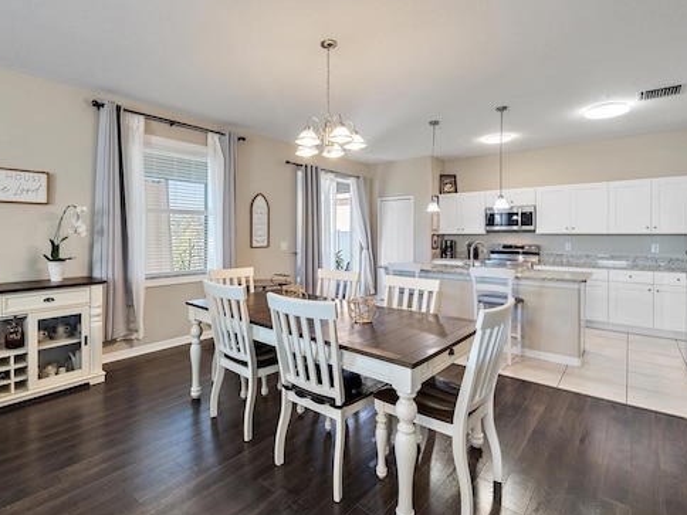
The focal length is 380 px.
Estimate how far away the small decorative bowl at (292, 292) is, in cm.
290.2
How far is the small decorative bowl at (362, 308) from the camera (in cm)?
247.3
